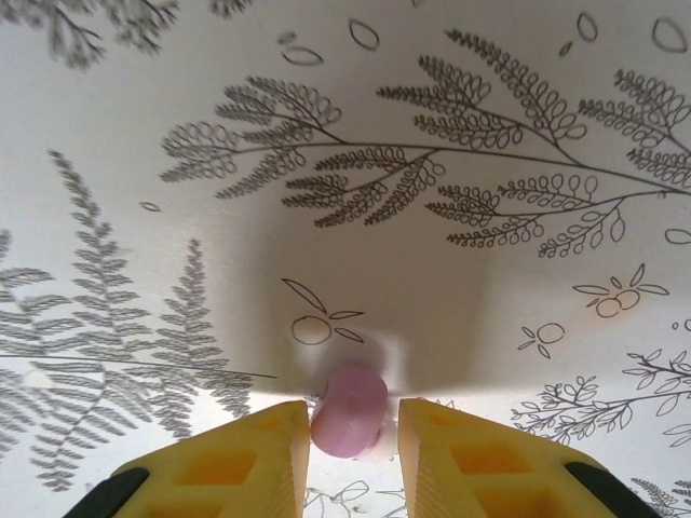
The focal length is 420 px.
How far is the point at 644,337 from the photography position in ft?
0.301

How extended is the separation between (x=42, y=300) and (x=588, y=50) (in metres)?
0.114

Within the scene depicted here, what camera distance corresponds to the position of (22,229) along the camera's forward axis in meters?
0.082

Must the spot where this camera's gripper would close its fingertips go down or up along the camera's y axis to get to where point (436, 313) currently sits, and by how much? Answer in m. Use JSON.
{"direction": "up", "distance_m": 0.024}

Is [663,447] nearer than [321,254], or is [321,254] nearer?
[321,254]

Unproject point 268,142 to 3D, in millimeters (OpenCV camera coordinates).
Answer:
(-14, -20, 74)

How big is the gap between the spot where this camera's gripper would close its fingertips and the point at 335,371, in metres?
0.011

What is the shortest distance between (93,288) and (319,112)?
0.060 metres

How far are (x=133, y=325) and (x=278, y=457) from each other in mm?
47

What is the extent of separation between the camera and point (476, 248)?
8.2 cm

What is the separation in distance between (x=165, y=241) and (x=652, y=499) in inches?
5.69

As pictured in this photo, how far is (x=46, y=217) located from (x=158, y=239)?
0.070ft

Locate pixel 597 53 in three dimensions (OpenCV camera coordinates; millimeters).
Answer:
(40, -33, 66)

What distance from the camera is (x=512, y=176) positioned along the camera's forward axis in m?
0.076

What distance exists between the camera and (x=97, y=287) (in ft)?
0.288

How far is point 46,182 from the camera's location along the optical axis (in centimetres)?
7.7

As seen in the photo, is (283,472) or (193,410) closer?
(283,472)

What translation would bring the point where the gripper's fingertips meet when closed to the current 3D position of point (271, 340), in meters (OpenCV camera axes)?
(-0.018, -0.018, 0.000)

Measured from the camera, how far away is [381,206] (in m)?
0.079

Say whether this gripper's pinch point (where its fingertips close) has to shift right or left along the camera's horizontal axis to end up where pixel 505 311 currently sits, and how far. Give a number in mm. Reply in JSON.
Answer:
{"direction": "right", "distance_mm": 32}

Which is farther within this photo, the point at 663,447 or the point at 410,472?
the point at 663,447

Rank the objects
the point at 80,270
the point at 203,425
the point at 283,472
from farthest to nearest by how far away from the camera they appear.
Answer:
1. the point at 203,425
2. the point at 80,270
3. the point at 283,472

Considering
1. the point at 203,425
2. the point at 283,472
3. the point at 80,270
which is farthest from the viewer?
the point at 203,425

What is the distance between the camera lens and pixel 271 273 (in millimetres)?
86

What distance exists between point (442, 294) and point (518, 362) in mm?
26

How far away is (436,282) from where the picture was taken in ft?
0.282

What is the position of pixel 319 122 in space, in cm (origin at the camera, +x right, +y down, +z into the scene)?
(-0.5, -2.3, 7.2)
